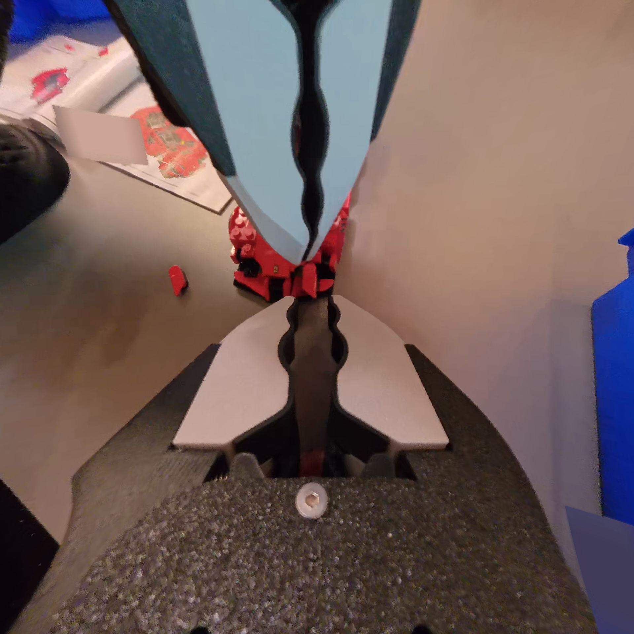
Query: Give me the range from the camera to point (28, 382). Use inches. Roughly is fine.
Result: 6 inches
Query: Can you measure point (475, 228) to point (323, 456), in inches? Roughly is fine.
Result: 6 inches
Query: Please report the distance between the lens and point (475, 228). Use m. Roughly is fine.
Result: 0.17 metres
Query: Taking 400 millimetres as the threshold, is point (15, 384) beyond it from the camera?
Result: no
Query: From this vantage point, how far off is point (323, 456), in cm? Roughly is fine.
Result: 13 centimetres
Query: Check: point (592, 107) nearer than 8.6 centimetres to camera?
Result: no
